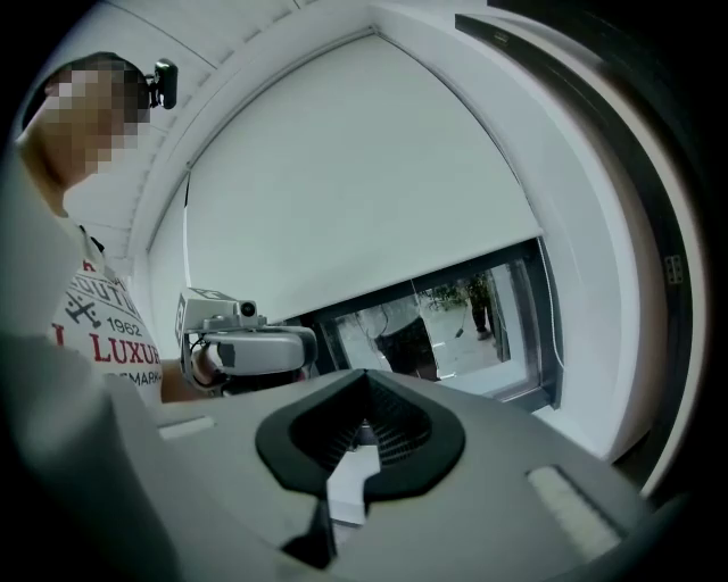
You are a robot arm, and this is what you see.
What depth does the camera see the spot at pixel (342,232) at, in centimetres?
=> 56.2 cm
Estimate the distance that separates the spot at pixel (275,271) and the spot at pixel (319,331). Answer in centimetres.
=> 30.9 cm
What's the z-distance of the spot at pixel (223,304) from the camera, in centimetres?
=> 15.8 cm
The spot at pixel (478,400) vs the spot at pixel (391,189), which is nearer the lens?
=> The spot at pixel (478,400)
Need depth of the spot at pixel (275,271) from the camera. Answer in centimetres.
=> 64.4 cm
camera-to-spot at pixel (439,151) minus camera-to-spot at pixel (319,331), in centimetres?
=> -24.1 cm
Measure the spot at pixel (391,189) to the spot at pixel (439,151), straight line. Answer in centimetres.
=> 22.1 cm
